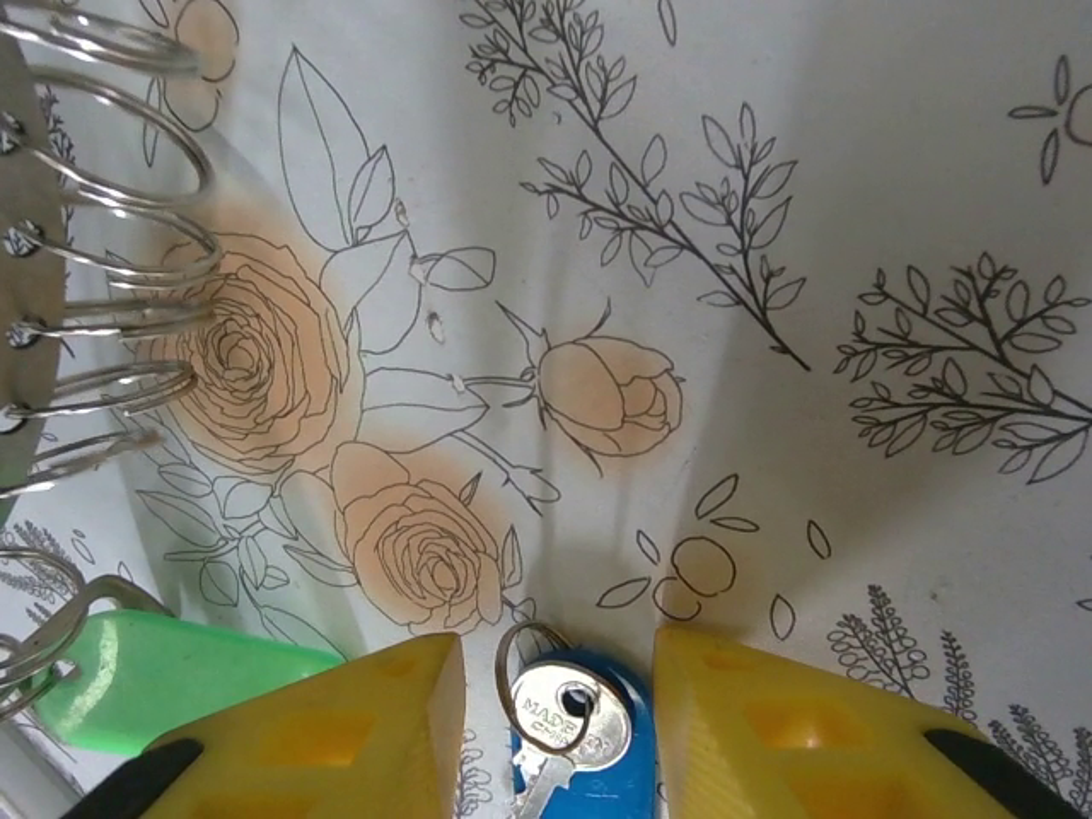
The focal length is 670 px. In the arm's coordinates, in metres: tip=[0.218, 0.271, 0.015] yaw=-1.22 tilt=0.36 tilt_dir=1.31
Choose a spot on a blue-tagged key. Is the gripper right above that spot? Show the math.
Blue-tagged key: at (567, 719)
Spot straight below the gripper: (563, 653)
Error right in the image ≈ 0.000 m
Error up in the image ≈ -0.011 m
Image right, in the arm's axes = (cos(yaw), sin(yaw)) = (cos(-1.22), sin(-1.22)) = (0.344, -0.939)
Image up, in the arm's axes = (-sin(yaw), cos(yaw)) = (0.939, 0.344)
Move = error right * image right + error up * image up = 0.000 * (0.344, -0.939) + (-0.011) * (0.939, 0.344) = (-0.010, -0.004) m
New position = tip + move = (0.218, 0.271) + (-0.010, -0.004) = (0.208, 0.267) m
Distance to move = sqrt((-0.010)^2 + (-0.004)^2) = 0.011 m
Lined up (within 0.02 m)? 0.011 < 0.02, so yes
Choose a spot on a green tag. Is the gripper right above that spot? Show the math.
Green tag: at (162, 678)
Spot straight below the gripper: (563, 653)
Error right in the image ≈ -0.061 m
Error up in the image ≈ -0.007 m
Image right, in the arm's axes = (cos(yaw), sin(yaw)) = (cos(-1.22), sin(-1.22)) = (0.344, -0.939)
Image up, in the arm's axes = (-sin(yaw), cos(yaw)) = (0.939, 0.344)
Move = error right * image right + error up * image up = -0.061 * (0.344, -0.939) + (-0.007) * (0.939, 0.344) = (-0.028, 0.055) m
New position = tip + move = (0.218, 0.271) + (-0.028, 0.055) = (0.190, 0.326) m
Distance to move = sqrt((-0.028)^2 + 0.055^2) = 0.062 m
Lined up (within 0.02 m)? 0.062 >= 0.02, so no
